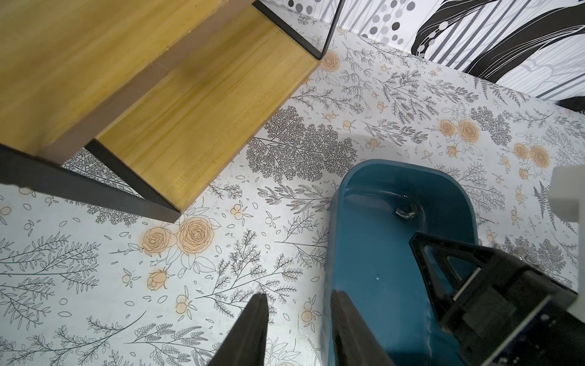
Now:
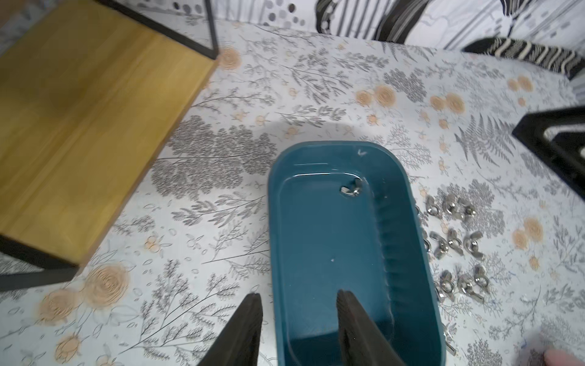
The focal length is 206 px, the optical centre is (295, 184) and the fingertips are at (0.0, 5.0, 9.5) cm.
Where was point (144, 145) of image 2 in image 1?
[248, 123]
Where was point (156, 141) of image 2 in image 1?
[258, 121]
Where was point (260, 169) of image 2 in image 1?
[339, 171]
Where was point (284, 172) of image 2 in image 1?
[354, 181]
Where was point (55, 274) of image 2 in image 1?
[161, 213]
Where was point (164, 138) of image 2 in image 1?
[264, 121]
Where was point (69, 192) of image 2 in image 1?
[183, 147]
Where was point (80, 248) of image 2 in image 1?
[184, 197]
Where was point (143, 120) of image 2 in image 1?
[250, 100]
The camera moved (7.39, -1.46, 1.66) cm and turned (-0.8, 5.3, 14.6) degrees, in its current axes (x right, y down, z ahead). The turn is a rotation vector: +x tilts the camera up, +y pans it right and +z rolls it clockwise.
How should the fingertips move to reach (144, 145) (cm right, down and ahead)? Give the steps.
Same point in image 1: (248, 123)
Lens distortion: small
Corrected for the turn = (248, 123) rotated by (0.8, -5.3, -14.6) degrees = (213, 135)
Shift in x = 213 - 144 = 69 px
Pixels from centre = 213 - 295 = -82 px
Depth = (focal length * move right - pixels from centre * move ahead) / shift = (206 * 7.39 - (-82) * 1.66) / 69 = (1522.34 - (-136.12)) / 69 = 1658.46 / 69 = 24.0 cm
Right of the camera: about -17.6 cm
Down from the camera: about -4.2 cm
From the fingertips = (right, down, depth) - fingertips = (-17.6, -4.2, 24.0) - (0.0, 5.0, 9.5) = (-17.6, -9.2, 14.5) cm
Between the fingers? no
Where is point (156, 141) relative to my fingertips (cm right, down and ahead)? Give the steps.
Same point in image 1: (258, 121)
Lens distortion: small
Corrected for the turn = (258, 121) rotated by (0.8, -5.3, -14.6) degrees = (222, 130)
Shift in x = 222 - 156 = 66 px
Pixels from centre = 222 - 295 = -73 px
Depth = (focal length * move right - pixels from centre * move ahead) / shift = (206 * 7.39 - (-73) * 1.66) / 66 = (1522.34 - (-121.18)) / 66 = 1643.52 / 66 = 24.9 cm
Right of the camera: about -16.9 cm
Down from the camera: about -4.8 cm
From the fingertips = (right, down, depth) - fingertips = (-16.9, -4.8, 24.9) - (0.0, 5.0, 9.5) = (-16.9, -9.8, 15.4) cm
Between the fingers? no
